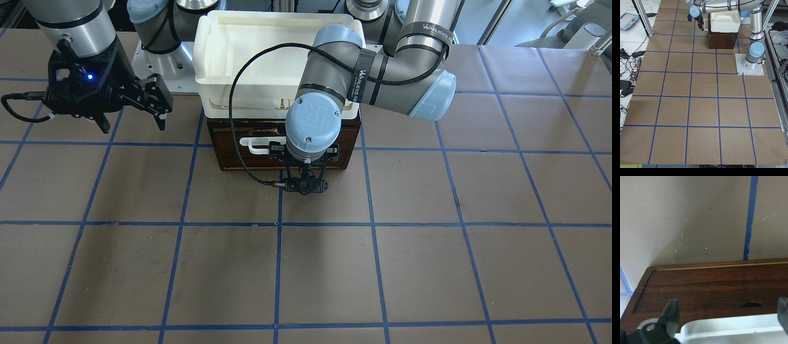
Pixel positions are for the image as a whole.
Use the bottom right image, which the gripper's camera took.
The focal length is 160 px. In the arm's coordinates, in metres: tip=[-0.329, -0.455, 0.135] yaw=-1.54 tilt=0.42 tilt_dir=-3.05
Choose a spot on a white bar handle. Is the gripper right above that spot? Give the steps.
White bar handle: at (741, 330)
Spot straight below the gripper: (722, 234)
Error right in the image ≈ 0.019 m
Error up in the image ≈ -0.068 m
Image right, in the arm's axes = (cos(yaw), sin(yaw)) = (cos(-1.54), sin(-1.54)) = (0.031, -1.000)
Image up, in the arm's axes = (-sin(yaw), cos(yaw)) = (1.000, 0.031)
Move = error right · image right + error up · image up = 0.019 · (0.031, -1.000) + (-0.068) · (1.000, 0.031) = (-0.067, -0.021) m
New position = tip + move = (-0.329, -0.455) + (-0.067, -0.021) = (-0.396, -0.476) m
Length of the move = √((-0.067)² + (-0.021)²) = 0.070 m
Lined up (within 0.02 m)? 0.070 ≥ 0.02, so no
